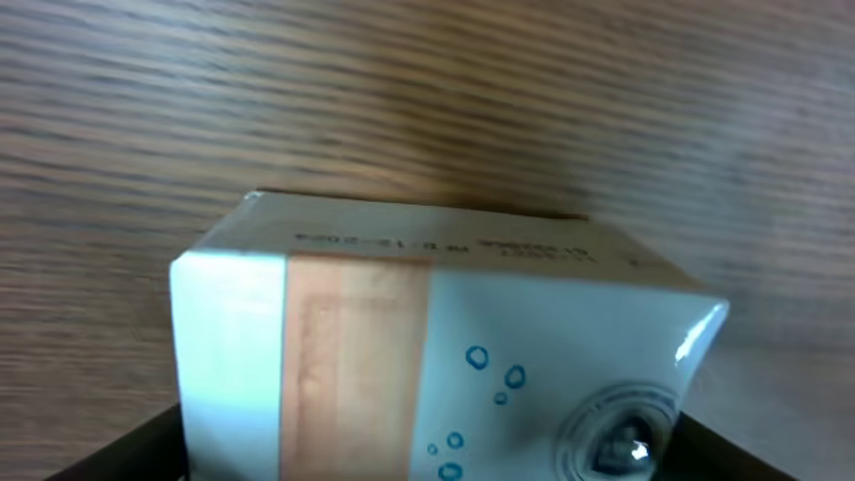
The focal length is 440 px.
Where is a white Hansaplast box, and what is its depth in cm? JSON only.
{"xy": [420, 342], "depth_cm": 6.1}
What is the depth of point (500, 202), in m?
0.095
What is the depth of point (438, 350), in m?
0.061
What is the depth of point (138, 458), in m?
0.060
